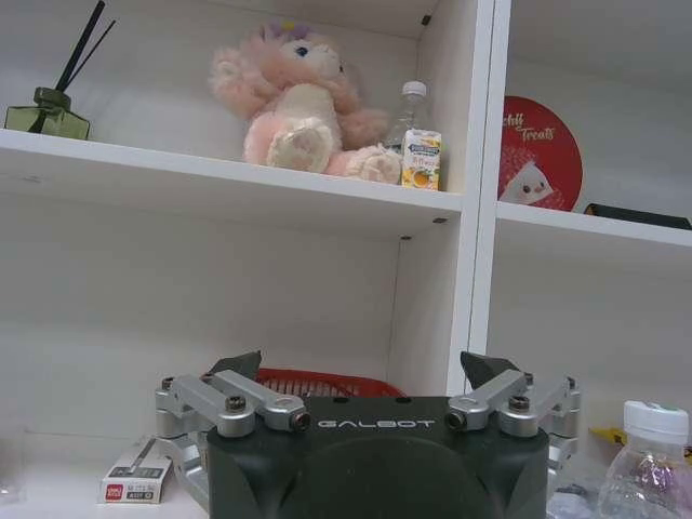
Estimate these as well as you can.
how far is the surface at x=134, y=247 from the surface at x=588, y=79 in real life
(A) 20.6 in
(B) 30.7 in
B
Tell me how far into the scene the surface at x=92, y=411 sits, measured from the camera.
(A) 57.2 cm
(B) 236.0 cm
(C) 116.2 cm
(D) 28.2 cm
A
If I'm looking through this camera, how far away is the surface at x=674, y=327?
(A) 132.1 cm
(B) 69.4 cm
B
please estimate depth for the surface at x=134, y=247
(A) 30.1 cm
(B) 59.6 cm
B
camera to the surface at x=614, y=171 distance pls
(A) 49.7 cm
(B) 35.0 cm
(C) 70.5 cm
C
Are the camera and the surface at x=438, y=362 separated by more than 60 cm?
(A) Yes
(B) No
B
